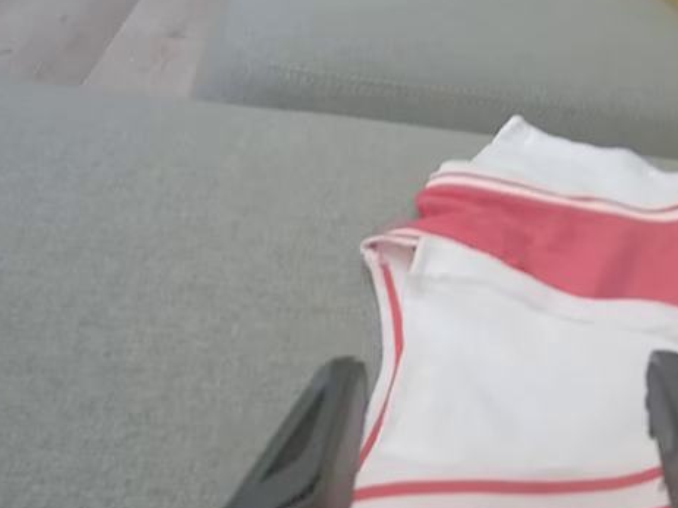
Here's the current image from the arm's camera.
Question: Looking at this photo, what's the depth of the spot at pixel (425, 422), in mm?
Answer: 212

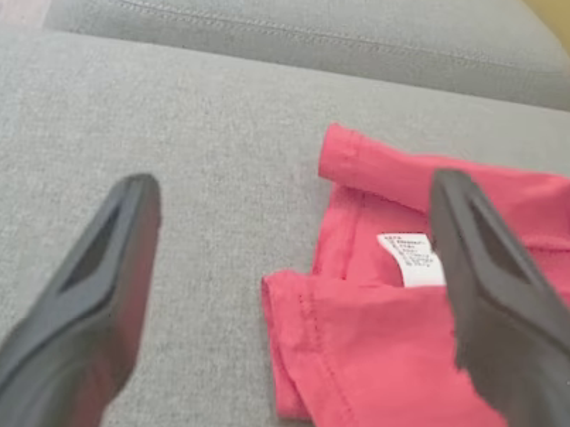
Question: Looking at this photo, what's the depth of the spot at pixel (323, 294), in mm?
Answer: 268

